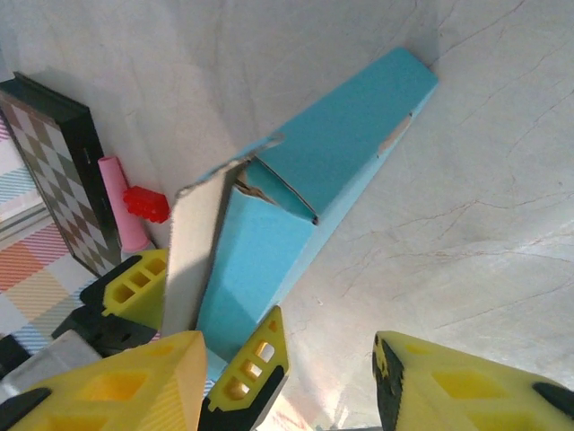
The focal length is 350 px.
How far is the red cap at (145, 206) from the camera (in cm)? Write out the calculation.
Real span ≈ 3.6 cm
Edges: (142, 218), (151, 191)
Apparent span = √((151 − 142)² + (218 − 191)²) = 28 px
Distance from the camera = focal length × real span ÷ apparent span = 350 × 3.6 ÷ 28 = 45.0 cm
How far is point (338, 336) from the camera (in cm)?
36.5
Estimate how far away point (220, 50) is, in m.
0.258
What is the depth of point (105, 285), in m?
0.194
